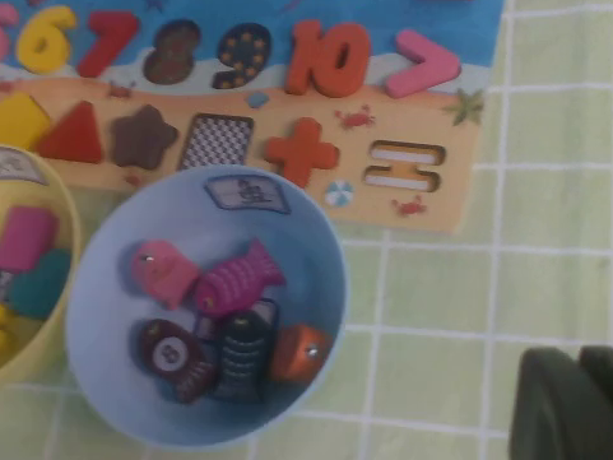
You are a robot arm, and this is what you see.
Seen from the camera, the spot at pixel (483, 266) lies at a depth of 34.2 cm.
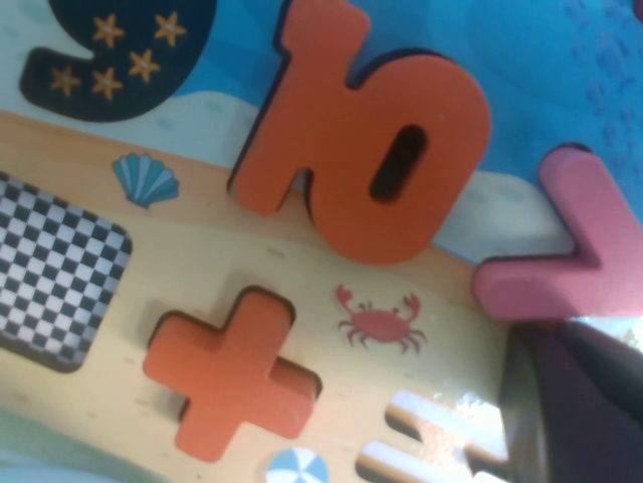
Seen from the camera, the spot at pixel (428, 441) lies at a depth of 13.5 cm.
